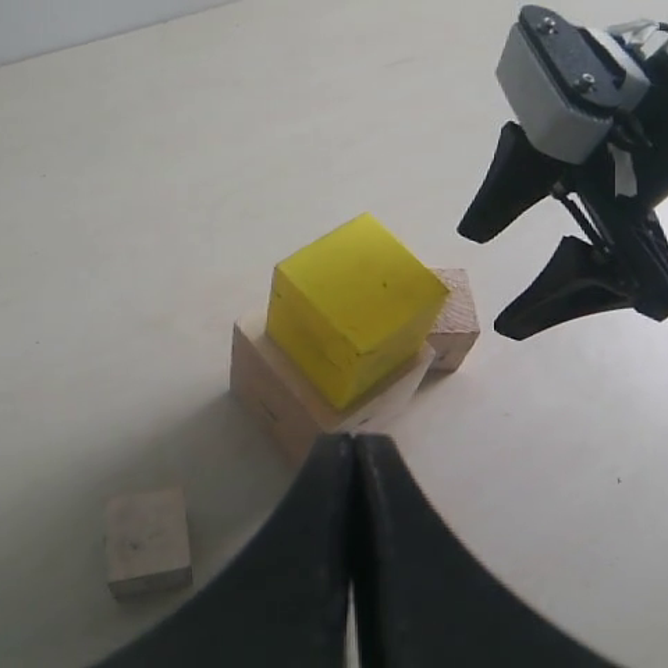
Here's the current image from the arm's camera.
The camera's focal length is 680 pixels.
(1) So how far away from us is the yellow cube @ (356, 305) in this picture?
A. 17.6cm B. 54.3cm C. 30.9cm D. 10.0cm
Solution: C. 30.9cm
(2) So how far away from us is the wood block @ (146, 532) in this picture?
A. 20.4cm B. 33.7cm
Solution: B. 33.7cm
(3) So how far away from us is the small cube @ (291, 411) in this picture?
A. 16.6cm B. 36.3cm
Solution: B. 36.3cm
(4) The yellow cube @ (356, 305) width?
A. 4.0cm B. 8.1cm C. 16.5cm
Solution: B. 8.1cm
